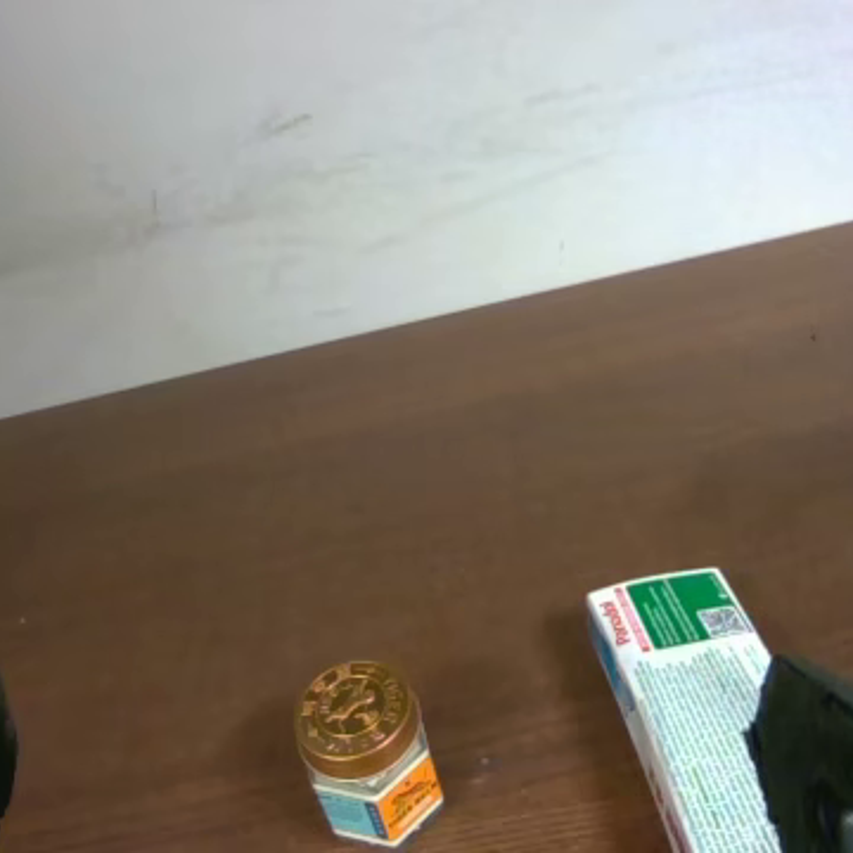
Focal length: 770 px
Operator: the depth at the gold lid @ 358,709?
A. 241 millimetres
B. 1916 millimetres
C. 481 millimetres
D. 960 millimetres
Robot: A
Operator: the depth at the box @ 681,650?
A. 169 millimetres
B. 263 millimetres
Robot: B
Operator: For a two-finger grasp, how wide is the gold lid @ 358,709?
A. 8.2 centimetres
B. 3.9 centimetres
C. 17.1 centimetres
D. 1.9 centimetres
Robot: B
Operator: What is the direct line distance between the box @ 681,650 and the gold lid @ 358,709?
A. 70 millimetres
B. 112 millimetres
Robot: B
